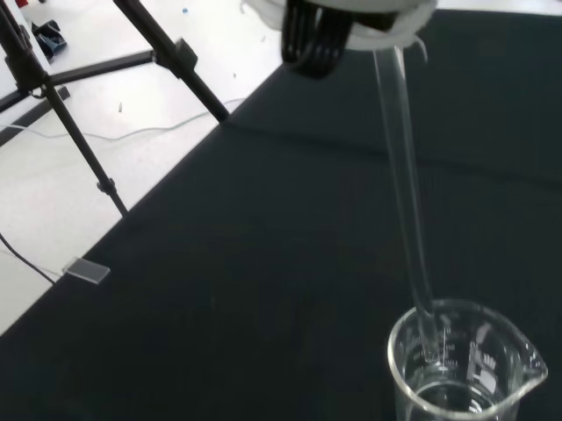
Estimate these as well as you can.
Query: Compare the depth of point 8,172 and point 68,399. Which is farther?
Result: point 8,172
Query: I'm trying to tell which is farther from the camera, point 139,239 or point 25,213.
Result: point 25,213
Query: What's the camera's distance to point 177,124, in centimeters?
Result: 210
Query: In this picture, how far from the camera is point 75,55, in centimeters?
Result: 275
Query: Estimate the camera's range to point 162,139. I need it in centimeters.
Result: 205
Query: How much is the distance from point 139,239 to point 177,124, in centimeters?
Result: 165
